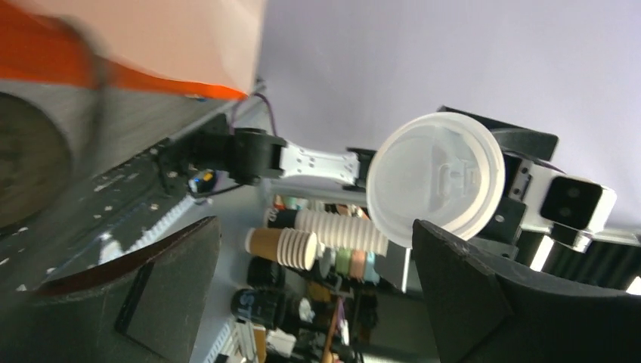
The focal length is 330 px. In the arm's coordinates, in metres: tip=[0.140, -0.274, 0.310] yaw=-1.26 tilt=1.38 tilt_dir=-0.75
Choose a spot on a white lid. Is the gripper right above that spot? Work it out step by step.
White lid: pixel (437, 168)
Where the gripper would land: left of the picture
Gap right in the picture: about 0.092 m
Gap up in the picture: about 0.001 m
Picture right, in the arm's axes = (cos(yaw), sin(yaw)) = (cos(-1.26), sin(-1.26)) = (0.306, -0.952)
Picture up, in the arm's axes = (-sin(yaw), cos(yaw)) = (0.952, 0.306)
Move = gap right * picture right + gap up * picture up = 0.092 * (0.306, -0.952) + 0.001 * (0.952, 0.306) = (0.029, -0.087) m
Target = tip + move = (0.140, -0.274) + (0.029, -0.087) = (0.169, -0.361) m
Length of the move = sqrt(0.029^2 + (-0.087)^2) = 0.092 m
Lined up (within 0.02 m)? 0.092 >= 0.02, so no
